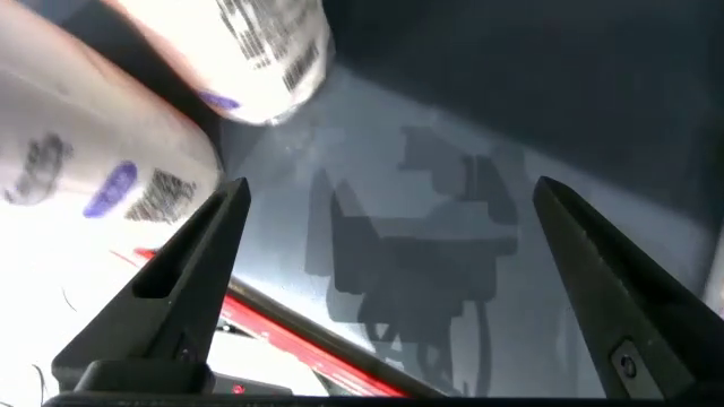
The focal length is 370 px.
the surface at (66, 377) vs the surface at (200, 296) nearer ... the surface at (66, 377)
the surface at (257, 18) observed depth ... 13.2 cm
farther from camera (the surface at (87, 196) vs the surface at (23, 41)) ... the surface at (87, 196)
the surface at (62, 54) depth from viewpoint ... 11.1 cm
